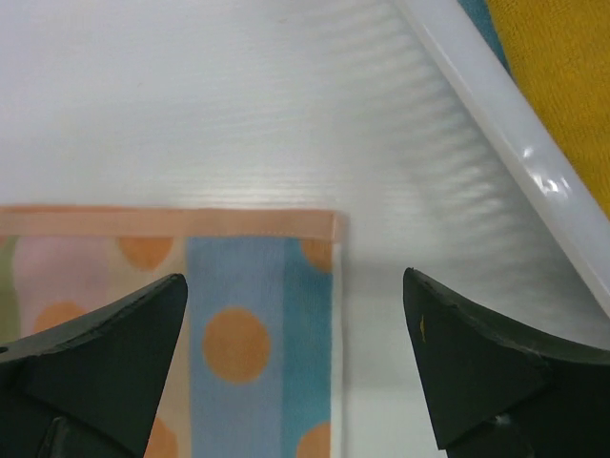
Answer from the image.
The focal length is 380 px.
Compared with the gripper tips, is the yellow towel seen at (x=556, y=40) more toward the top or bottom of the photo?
top
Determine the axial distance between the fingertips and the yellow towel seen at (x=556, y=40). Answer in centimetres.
10
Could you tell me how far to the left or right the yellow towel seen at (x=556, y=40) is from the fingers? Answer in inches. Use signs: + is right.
+5
